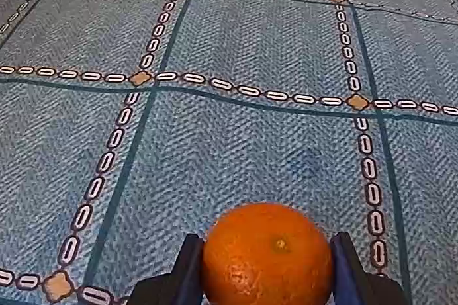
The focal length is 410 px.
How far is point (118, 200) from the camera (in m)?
0.167
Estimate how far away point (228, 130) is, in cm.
20.6
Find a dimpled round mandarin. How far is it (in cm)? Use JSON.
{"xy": [267, 270], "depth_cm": 10.1}
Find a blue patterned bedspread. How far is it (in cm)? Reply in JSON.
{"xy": [272, 134], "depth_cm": 20.9}
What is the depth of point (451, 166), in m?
0.207
